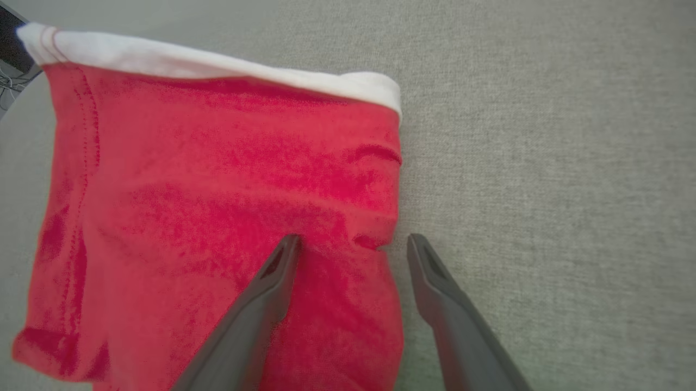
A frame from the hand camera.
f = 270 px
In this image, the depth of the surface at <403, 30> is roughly 160 mm.
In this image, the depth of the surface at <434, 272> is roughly 87 mm.
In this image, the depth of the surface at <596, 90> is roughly 114 mm.
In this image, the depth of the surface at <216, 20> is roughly 236 mm.
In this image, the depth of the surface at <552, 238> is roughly 99 mm.
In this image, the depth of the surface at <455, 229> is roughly 109 mm.
